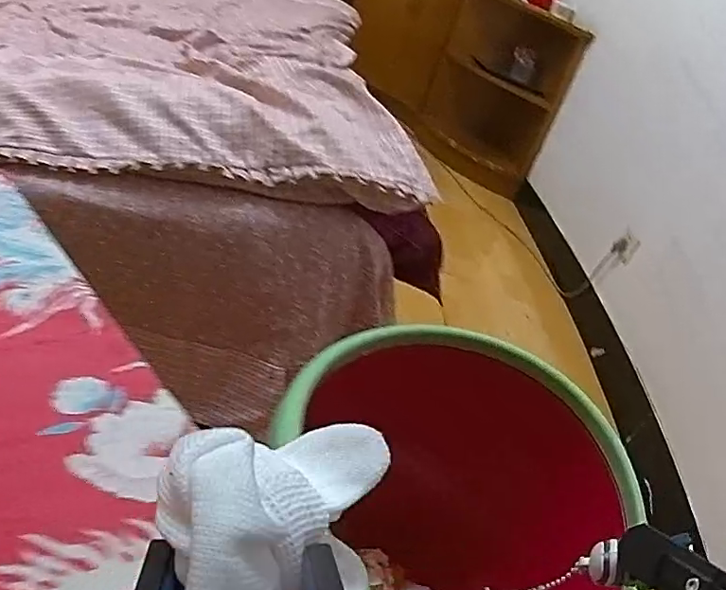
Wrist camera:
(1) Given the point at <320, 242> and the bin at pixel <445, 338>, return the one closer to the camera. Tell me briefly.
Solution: I'd say the bin at pixel <445, 338>.
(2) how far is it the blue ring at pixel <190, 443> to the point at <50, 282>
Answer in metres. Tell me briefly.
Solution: I don't see a blue ring.
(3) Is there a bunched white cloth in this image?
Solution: Yep
